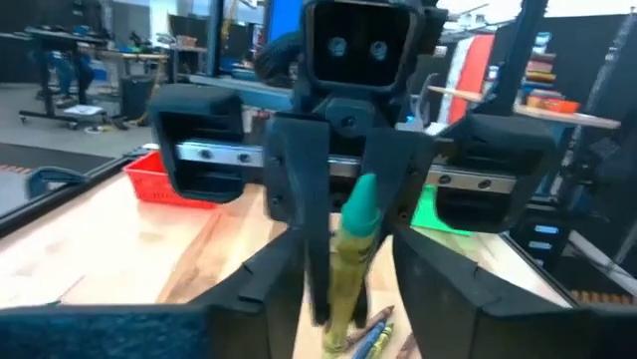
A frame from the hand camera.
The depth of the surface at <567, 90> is 251 cm.
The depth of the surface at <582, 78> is 249 cm.
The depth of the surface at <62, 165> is 249 cm.
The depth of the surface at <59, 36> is 317 cm.
